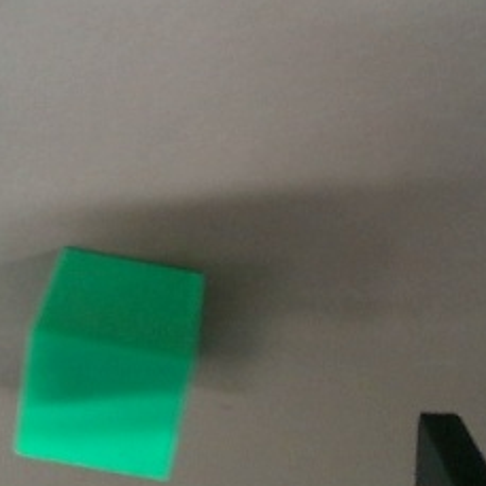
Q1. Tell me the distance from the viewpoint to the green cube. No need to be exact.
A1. 168mm.

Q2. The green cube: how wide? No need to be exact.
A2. 34mm.

